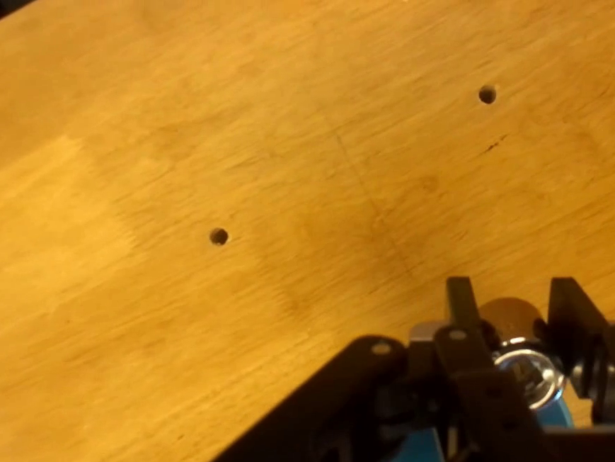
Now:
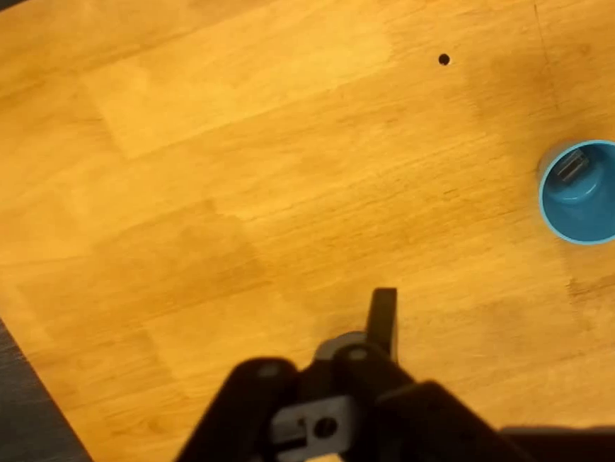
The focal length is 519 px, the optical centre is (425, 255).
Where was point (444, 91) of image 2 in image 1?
[228, 283]
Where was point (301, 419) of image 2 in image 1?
on the gripper
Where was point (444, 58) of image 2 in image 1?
[218, 235]
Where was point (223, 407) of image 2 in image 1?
on the gripper
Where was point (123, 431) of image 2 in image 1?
out of view
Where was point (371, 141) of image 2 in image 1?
[126, 382]
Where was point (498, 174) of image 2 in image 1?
hidden
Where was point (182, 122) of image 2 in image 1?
out of view
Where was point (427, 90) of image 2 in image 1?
[202, 286]
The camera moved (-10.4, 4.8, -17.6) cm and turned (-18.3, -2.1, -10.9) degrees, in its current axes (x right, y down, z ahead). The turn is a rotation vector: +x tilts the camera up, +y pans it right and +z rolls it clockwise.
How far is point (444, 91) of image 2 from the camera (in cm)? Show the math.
Same point in image 1: (228, 283)
Lens distortion: small
With the camera's turn undone = (228, 283) rotated by (18.3, 2.1, 10.9) degrees = (255, 78)
Disparity in x = 255 − 444 = -189 px
Pixels from centre = 255 − 425 = -170 px
Depth = (focal length × move right − pixels from centre × move ahead) / disparity = (519 × (-10.4) − (-170) × (-17.6)) / (-189) = (-5397.6 − 2992) / (-189) = -8389.6 / (-189) = 44.4 cm
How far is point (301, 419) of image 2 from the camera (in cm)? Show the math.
Same point in image 1: it moves with the camera, so can't triangulate
Depth ≈ 10.9 cm
